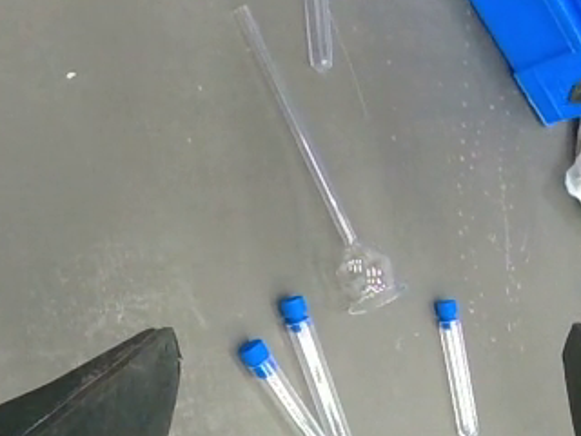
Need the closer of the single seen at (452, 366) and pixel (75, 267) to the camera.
pixel (75, 267)
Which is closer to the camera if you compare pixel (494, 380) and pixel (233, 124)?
pixel (233, 124)
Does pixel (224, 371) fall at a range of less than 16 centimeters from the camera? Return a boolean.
False
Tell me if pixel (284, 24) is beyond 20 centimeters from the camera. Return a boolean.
True
